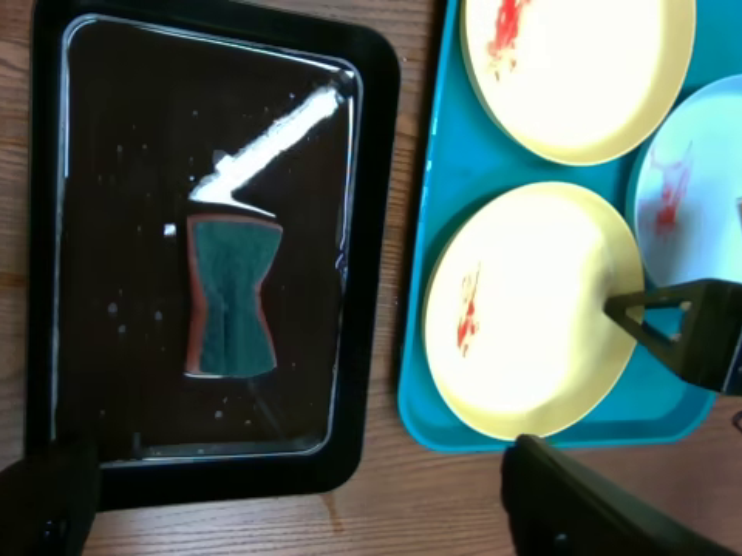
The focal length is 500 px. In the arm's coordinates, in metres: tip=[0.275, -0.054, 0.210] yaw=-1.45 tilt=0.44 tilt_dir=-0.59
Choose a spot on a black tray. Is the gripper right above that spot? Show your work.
Black tray: pixel (194, 479)
Going straight down, the gripper lands at: (196, 291)
Error right in the picture ~ -0.003 m
Error up in the picture ~ -0.119 m
Picture right, in the arm's axes = (cos(yaw), sin(yaw)) = (cos(-1.45), sin(-1.45)) = (0.121, -0.993)
Picture up, in the arm's axes = (-sin(yaw), cos(yaw)) = (0.993, 0.121)
Move = error right * picture right + error up * picture up = -0.003 * (0.121, -0.993) + (-0.119) * (0.993, 0.121) = (-0.119, -0.011) m
Goal = tip + move = (0.275, -0.054) + (-0.119, -0.011) = (0.156, -0.065) m
Length of the move = sqrt((-0.119)**2 + (-0.011)**2) = 0.120 m
Lined up (within 0.02 m)? 0.120 >= 0.02, so no
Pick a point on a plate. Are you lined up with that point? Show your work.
Plate: pixel (529, 349)
Going straight down, the gripper lands at: (196, 291)
Error right in the picture ~ 0.244 m
Error up in the picture ~ -0.052 m
Picture right, in the arm's axes = (cos(yaw), sin(yaw)) = (cos(-1.45), sin(-1.45)) = (0.121, -0.993)
Picture up, in the arm's axes = (-sin(yaw), cos(yaw)) = (0.993, 0.121)
Move = error right * picture right + error up * picture up = 0.244 * (0.121, -0.993) + (-0.052) * (0.993, 0.121) = (-0.022, -0.249) m
Goal = tip + move = (0.275, -0.054) + (-0.022, -0.249) = (0.253, -0.303) m
Length of the move = sqrt((-0.022)**2 + (-0.249)**2) = 0.250 m
Lined up (within 0.02 m)? 0.250 >= 0.02, so no
